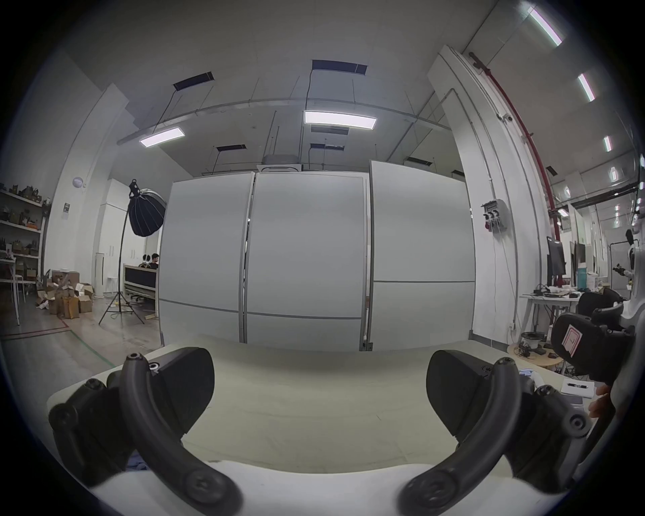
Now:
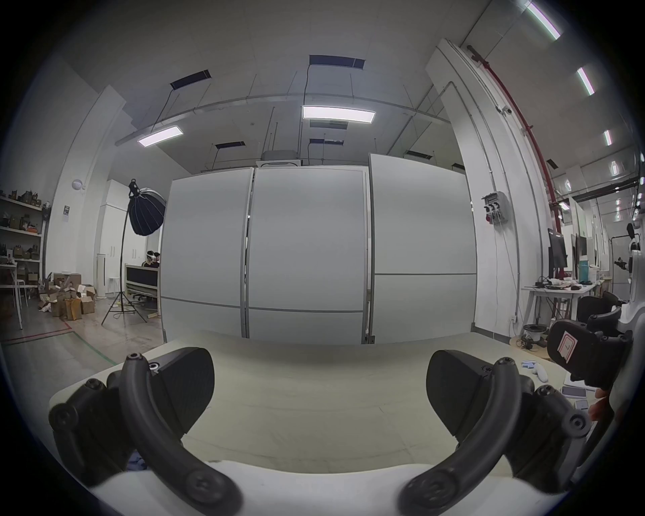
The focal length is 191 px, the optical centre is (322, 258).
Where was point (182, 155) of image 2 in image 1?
[183, 157]
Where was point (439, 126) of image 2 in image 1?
[440, 133]
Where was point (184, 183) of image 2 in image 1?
[185, 185]
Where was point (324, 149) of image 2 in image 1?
[325, 155]
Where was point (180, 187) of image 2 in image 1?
[181, 190]
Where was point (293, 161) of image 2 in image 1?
[294, 166]
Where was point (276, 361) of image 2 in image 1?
[274, 367]
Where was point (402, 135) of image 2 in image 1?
[403, 141]
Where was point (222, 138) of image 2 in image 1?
[224, 141]
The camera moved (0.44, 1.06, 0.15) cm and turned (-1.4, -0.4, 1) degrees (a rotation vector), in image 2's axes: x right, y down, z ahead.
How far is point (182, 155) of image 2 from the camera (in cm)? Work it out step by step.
In image 1: (183, 157)
Lens distortion: too large to triangulate
Estimated depth: about 593.9 cm
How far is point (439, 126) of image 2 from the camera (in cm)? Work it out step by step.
In image 1: (440, 133)
Lens distortion: too large to triangulate
Estimated depth: about 432.1 cm
